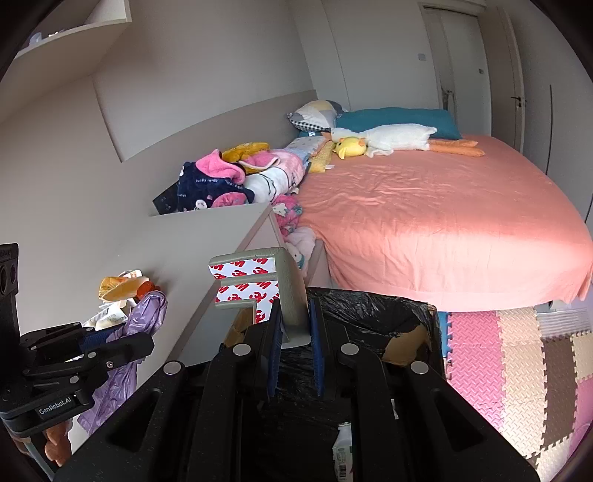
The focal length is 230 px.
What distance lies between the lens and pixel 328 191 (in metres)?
1.045

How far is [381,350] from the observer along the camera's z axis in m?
0.408

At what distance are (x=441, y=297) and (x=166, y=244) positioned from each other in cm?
99.1

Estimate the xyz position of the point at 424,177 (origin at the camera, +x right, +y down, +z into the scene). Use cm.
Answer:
(64.2, -36.3, 97.7)

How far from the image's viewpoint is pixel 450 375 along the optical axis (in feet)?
2.145

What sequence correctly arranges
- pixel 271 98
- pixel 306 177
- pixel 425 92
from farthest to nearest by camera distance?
pixel 425 92
pixel 271 98
pixel 306 177

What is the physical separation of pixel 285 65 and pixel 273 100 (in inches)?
23.70

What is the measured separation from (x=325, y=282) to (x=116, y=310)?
2.422ft

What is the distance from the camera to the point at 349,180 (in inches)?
43.47

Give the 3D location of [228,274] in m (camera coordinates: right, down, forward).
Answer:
(-0.045, 0.016, 0.145)

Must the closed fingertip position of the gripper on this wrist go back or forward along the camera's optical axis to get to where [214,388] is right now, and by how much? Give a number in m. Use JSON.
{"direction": "back", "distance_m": 0.071}

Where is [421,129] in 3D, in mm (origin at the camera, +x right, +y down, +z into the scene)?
(827, -798, 1192)

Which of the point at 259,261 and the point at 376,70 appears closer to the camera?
the point at 259,261

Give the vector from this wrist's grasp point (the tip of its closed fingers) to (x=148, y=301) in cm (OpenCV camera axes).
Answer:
(-11.2, 0.3, 1.1)

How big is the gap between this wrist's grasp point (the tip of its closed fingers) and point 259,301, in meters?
0.026

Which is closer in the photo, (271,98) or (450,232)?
(450,232)

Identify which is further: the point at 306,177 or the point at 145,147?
the point at 306,177

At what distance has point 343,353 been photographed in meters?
0.076

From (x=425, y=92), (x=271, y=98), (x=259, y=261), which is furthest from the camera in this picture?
(x=425, y=92)

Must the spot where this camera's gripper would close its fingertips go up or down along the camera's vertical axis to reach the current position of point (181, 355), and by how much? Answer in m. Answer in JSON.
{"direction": "down", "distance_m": 0.104}

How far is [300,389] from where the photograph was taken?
41.7 centimetres

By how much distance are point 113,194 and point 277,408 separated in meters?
0.745

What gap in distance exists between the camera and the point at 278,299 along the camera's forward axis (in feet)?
0.402

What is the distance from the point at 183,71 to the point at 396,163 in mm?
1211

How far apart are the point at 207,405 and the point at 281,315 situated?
0.062m

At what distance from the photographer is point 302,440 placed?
0.331 m

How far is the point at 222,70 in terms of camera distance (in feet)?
2.961
